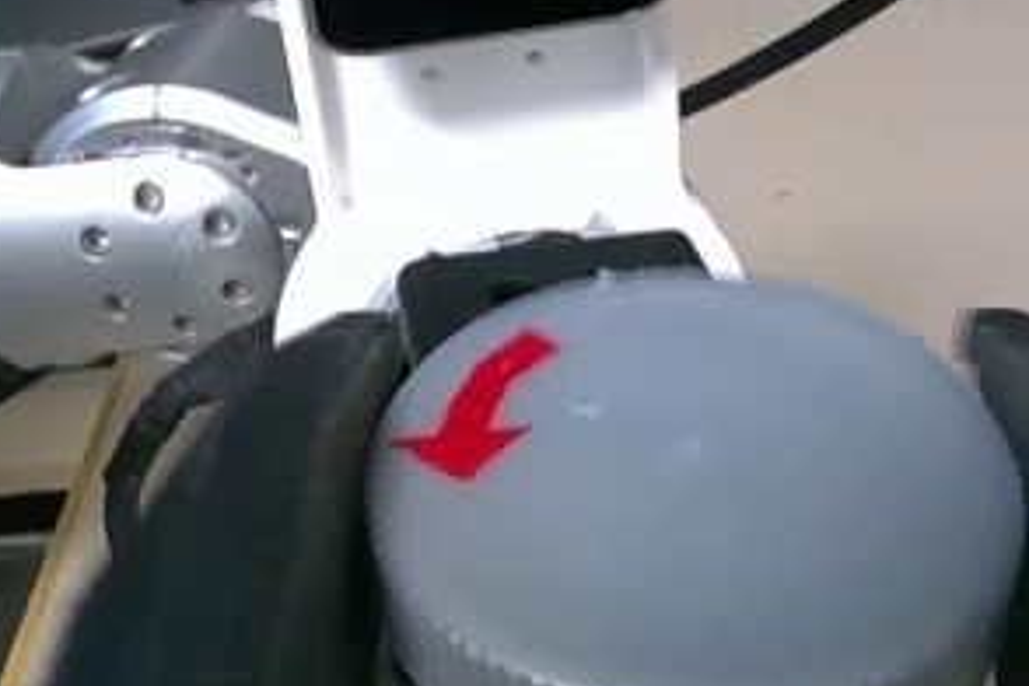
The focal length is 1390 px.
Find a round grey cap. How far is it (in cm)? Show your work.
Location: (701, 523)
Endpoints: (376, 542), (1020, 542)
Size in pixels = 1020 - 376 = 644 px
Physical size ~ 4.6 cm
Depth = focal length * physical size / size in pixels = 1390 * 4.6 / 644 = 9.9 cm
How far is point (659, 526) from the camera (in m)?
0.10
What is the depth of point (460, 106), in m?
0.18
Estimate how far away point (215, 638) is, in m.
0.08
